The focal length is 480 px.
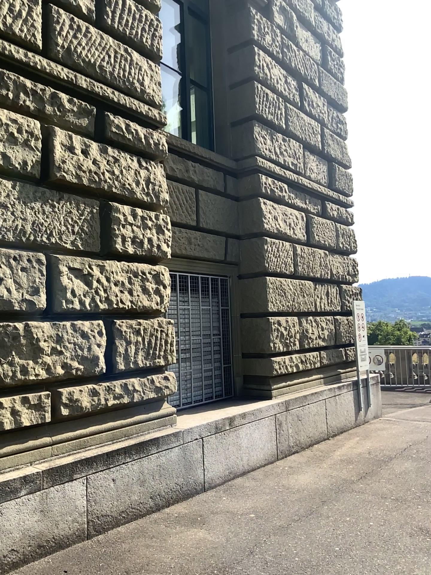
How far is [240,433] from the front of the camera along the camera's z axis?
4.95 metres

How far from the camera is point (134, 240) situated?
168 inches

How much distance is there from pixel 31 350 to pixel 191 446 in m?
1.79

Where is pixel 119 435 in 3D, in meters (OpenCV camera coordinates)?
(-0.79, 1.27, 3.94)

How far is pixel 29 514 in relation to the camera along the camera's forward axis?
10.2ft

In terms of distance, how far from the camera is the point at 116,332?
13.2 ft

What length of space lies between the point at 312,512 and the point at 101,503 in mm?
1704

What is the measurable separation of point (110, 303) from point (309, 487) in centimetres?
257

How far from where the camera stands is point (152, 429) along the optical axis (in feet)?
13.9

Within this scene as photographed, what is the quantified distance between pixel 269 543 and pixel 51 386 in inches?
75.1

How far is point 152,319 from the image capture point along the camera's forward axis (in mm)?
4352

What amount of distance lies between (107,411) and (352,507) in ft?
7.20

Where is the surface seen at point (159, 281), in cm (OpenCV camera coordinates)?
(-51, 0, 445)

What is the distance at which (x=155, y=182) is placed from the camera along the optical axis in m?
4.56

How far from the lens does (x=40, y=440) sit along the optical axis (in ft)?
11.2

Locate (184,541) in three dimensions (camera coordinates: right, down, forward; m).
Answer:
(-0.22, 1.84, 3.38)

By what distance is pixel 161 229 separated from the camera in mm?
4547
